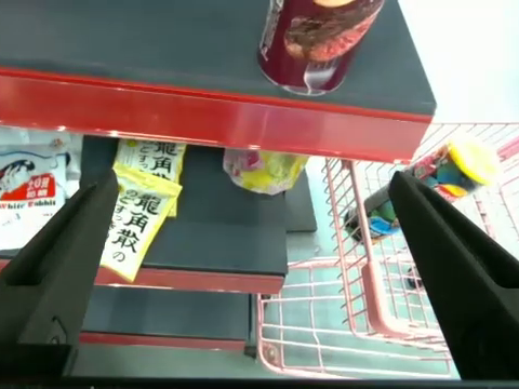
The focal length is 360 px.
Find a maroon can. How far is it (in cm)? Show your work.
Pixel: (319, 39)
Edges: (258, 48), (358, 48)
Apparent size = 358 - 258 = 100 px
Actual size: about 6.3 cm
Depth = focal length * actual size / apparent size = 360 * 6.3 / 100 = 22.7 cm
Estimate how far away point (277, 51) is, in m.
0.225
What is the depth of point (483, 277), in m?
0.079
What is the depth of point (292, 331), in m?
1.032
